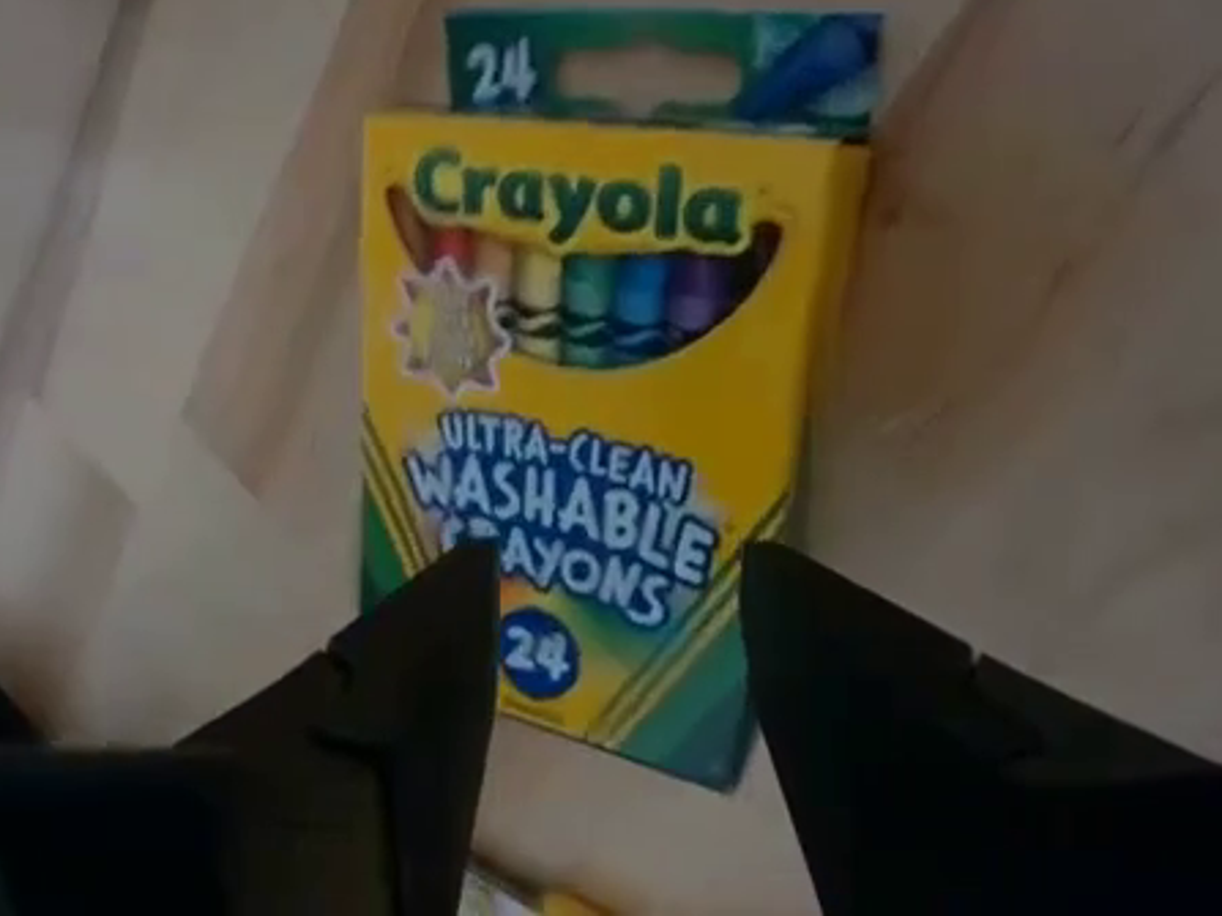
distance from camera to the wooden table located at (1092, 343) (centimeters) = 12.4
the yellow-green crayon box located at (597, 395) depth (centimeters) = 12.9
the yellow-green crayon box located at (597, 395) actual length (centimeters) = 11.7
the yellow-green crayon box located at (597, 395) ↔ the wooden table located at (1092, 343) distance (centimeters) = 7.0
